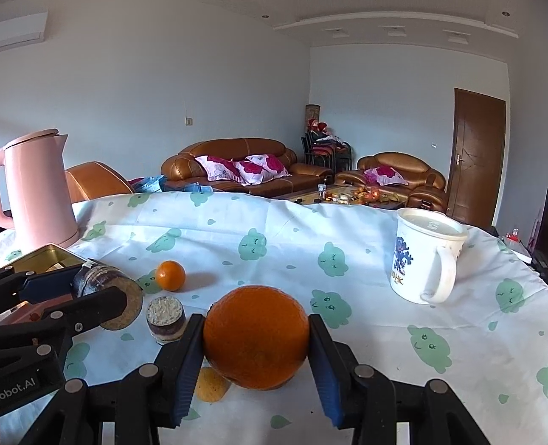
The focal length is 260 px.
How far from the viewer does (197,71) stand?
2.688m

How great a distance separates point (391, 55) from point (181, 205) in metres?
4.546

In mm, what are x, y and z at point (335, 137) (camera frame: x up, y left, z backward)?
(1451, -1050, -4188)

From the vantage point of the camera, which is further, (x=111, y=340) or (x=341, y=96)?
(x=341, y=96)

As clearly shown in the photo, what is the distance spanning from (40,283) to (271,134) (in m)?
4.043

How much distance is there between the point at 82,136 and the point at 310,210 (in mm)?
2491

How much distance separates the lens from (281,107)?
394.0 cm

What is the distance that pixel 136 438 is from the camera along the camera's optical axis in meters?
0.040

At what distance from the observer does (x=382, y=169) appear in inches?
128.89

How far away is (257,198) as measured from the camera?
1.453 feet

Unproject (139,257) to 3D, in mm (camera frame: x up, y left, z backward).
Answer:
(-49, 202, -355)

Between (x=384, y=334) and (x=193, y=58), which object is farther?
(x=193, y=58)

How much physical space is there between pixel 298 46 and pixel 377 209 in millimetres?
4733

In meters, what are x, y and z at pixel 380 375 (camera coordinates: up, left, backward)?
(-0.048, -0.036, -0.069)

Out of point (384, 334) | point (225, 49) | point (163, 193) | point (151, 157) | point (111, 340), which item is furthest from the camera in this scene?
point (225, 49)

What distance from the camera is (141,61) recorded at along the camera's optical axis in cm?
212.3

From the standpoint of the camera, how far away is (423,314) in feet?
0.826

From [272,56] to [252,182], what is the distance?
2.422 metres

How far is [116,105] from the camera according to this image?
2075mm

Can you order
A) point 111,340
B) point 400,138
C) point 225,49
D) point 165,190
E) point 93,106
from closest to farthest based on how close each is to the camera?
point 111,340
point 165,190
point 93,106
point 225,49
point 400,138

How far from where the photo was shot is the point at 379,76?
11.757 feet

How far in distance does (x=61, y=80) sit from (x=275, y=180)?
99.48 inches
